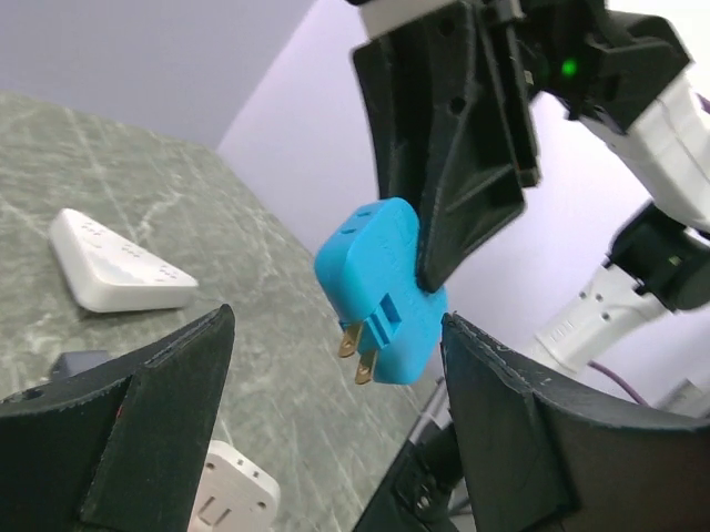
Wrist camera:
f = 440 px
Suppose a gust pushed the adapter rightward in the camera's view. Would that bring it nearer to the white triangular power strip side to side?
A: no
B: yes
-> A
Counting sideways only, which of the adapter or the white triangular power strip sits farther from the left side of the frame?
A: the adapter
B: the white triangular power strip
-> A
